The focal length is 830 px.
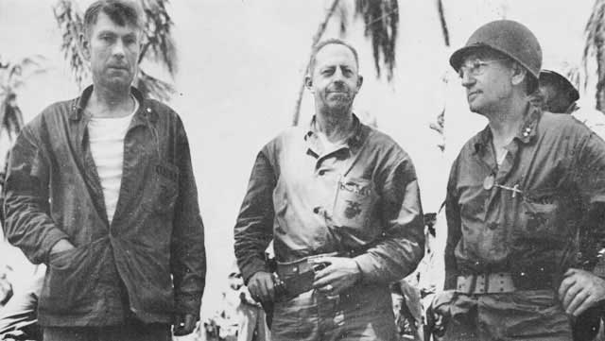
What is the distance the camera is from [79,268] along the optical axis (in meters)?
3.48

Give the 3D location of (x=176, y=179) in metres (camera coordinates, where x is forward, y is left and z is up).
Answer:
(3.75, 0.57, -0.04)

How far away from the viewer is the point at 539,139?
3.52m

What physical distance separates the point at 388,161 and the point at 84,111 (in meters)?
1.38

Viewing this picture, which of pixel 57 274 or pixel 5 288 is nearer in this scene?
pixel 57 274

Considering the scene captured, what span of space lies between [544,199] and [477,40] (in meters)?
0.81

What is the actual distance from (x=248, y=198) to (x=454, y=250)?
0.99 meters

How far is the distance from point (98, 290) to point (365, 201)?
3.97 feet

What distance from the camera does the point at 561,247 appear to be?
134 inches

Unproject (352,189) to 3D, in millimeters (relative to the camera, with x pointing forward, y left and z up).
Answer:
(3734, -223, -85)

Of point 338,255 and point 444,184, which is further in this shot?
point 444,184

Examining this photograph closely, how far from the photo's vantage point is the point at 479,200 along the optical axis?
3.56 metres

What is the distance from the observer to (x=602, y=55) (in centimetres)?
454

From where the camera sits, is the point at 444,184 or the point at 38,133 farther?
the point at 444,184

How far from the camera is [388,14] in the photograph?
15.7ft

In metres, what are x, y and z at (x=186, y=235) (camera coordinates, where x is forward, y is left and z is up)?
(3.72, 0.52, -0.29)

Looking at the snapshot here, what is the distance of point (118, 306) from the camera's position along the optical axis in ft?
11.4

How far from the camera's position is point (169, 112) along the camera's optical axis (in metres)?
3.85

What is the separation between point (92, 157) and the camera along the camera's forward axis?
143 inches

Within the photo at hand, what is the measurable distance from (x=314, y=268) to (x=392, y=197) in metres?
0.48

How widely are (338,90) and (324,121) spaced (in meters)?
0.17
